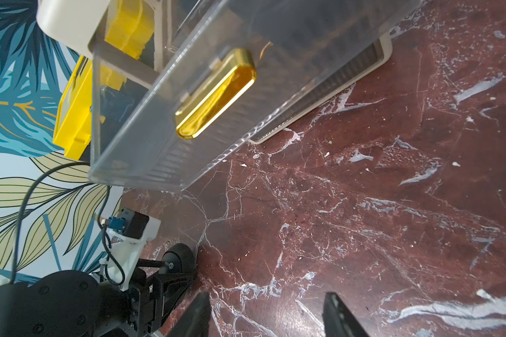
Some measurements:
What is the remaining forward travel for the fingers to reach the small gold handle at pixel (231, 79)? Answer: The forward distance from the fingertips along the approach axis to the small gold handle is 3.6 centimetres.
Sideways adjustment for the small gold handle? Answer: The side offset from the fingertips to the small gold handle works out to 1.4 centimetres left.
